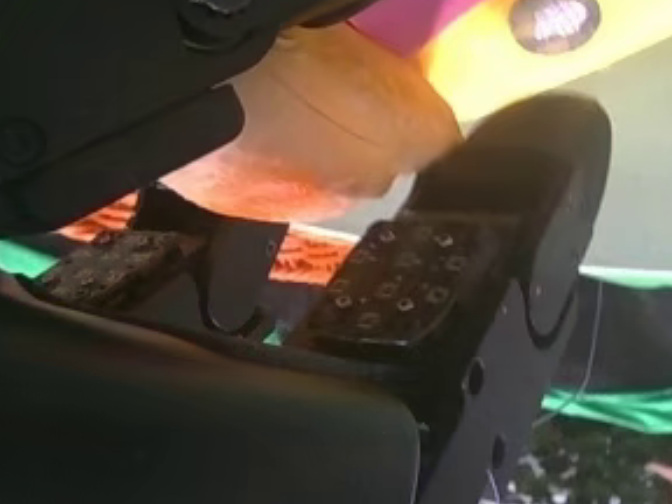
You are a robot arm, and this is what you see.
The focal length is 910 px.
From this vantage point, how far off is the point at (297, 269)? Roughly is fine. Reply in plain English.
Answer:
The point at (297, 269) has a depth from the camera of 44 cm.
From this vantage point, how far off is the point at (323, 493)? Roughly is fine. Reply in plain English.
Answer:
The point at (323, 493) has a depth from the camera of 7 cm.
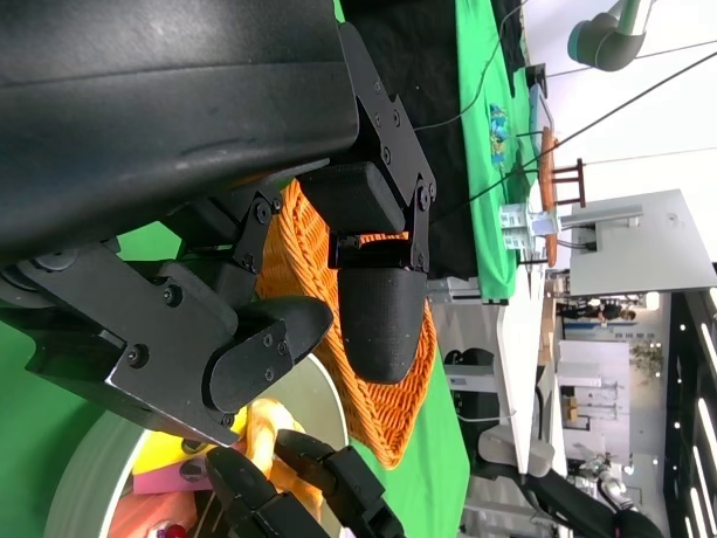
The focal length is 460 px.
From this vantage point, how far off is the basket @ (391, 398)? Roughly is fine. Reply in plain English.
Answer:
The basket @ (391, 398) has a depth from the camera of 50 cm.
From this vantage point, how far off is the point at (241, 176)? Roughly is fine. Reply in plain English.
Answer:
The point at (241, 176) has a depth from the camera of 7 cm.
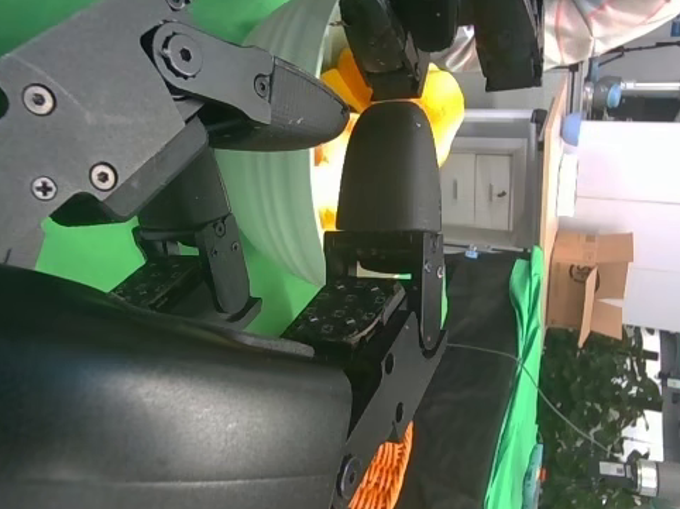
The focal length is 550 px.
From this vantage point, how far off is the point at (621, 171)? Roughly is fine. Reply in plain English.
Answer:
The point at (621, 171) has a depth from the camera of 226 cm.
From this vantage point, how far off is the point at (177, 394)? Roughly is fine. Reply in plain English.
Answer:
The point at (177, 394) has a depth from the camera of 8 cm.
